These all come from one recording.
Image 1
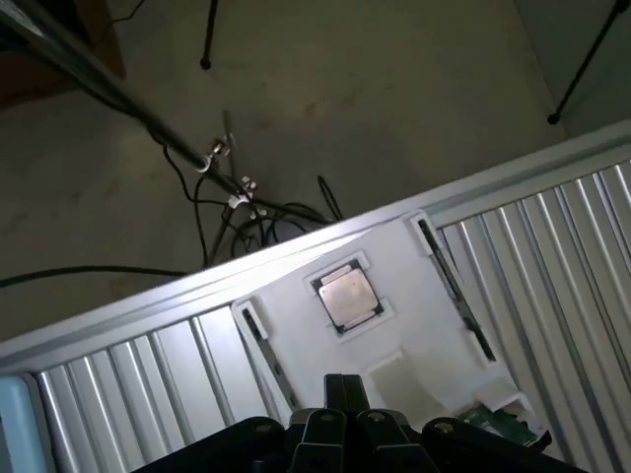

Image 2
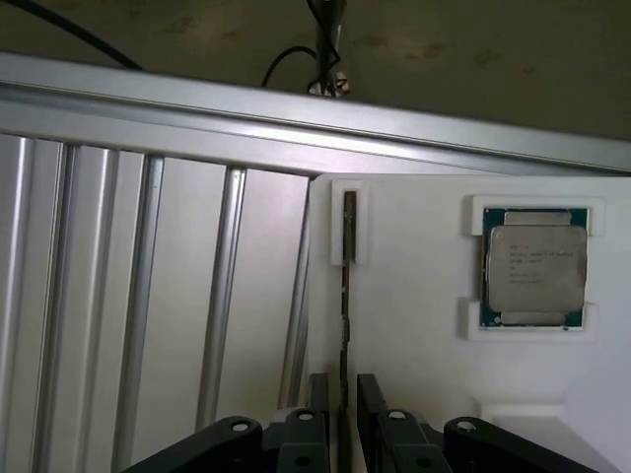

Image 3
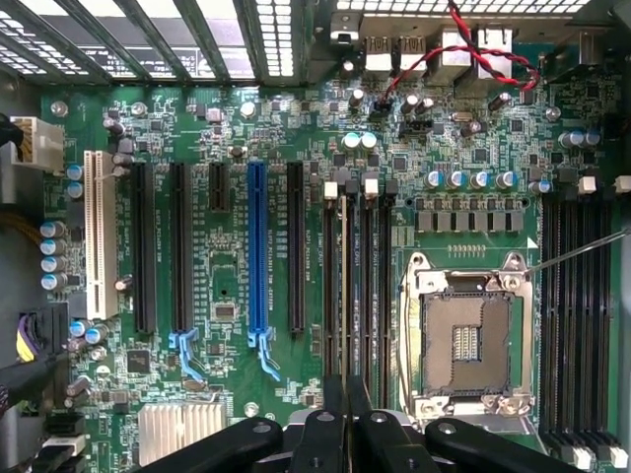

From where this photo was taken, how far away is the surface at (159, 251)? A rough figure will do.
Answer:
212 millimeters
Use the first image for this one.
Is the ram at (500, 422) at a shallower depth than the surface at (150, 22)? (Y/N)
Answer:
Y
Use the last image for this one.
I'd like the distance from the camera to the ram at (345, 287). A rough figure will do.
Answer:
210 millimeters
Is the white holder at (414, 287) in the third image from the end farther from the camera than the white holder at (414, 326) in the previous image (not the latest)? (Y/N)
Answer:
Y
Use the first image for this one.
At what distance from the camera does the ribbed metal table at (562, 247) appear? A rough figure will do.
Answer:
359 millimeters
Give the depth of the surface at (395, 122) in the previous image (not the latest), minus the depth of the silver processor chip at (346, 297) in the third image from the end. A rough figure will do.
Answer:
-150 millimeters
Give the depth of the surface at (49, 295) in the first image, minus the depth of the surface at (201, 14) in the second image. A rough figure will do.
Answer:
161 millimeters
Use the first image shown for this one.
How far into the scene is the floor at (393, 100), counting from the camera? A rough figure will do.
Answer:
1246 millimeters
